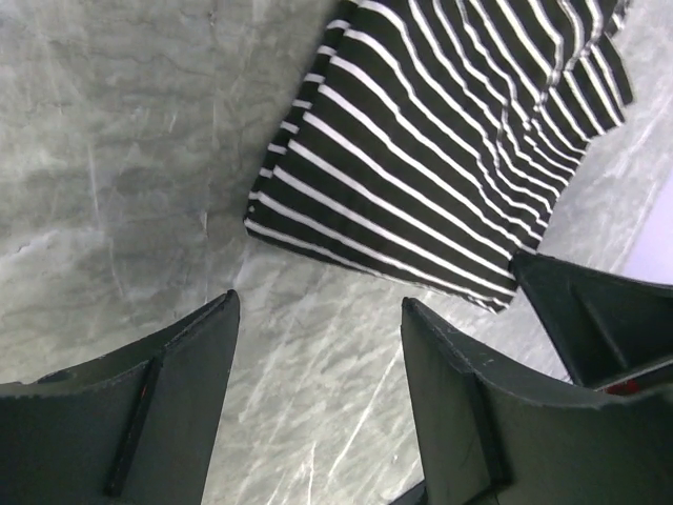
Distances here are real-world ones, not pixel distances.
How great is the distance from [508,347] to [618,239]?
0.714 ft

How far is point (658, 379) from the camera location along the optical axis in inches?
7.69

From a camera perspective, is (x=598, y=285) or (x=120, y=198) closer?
(x=120, y=198)

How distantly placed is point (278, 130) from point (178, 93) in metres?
0.039

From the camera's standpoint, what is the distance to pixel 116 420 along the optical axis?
69 millimetres

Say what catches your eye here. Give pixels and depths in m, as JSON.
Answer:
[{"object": "grey marbled table", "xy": [126, 158], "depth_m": 0.127}]

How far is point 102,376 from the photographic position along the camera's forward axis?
75 mm

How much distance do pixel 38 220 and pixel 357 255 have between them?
12.2 centimetres

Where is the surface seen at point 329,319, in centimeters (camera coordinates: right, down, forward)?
(-0.3, 3.4, 22.1)

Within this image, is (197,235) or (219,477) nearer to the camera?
(197,235)

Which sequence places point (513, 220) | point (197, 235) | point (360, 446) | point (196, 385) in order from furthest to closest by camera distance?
point (360, 446), point (513, 220), point (197, 235), point (196, 385)

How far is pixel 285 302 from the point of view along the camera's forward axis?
19.6 cm

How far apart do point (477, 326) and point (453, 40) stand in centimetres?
23.8

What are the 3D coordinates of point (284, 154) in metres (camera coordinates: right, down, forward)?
(-0.019, -0.038, 0.154)

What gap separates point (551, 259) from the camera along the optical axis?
228 mm

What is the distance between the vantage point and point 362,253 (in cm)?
19.2

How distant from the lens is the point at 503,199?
24.0 centimetres

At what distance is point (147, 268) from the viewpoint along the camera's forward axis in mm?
147
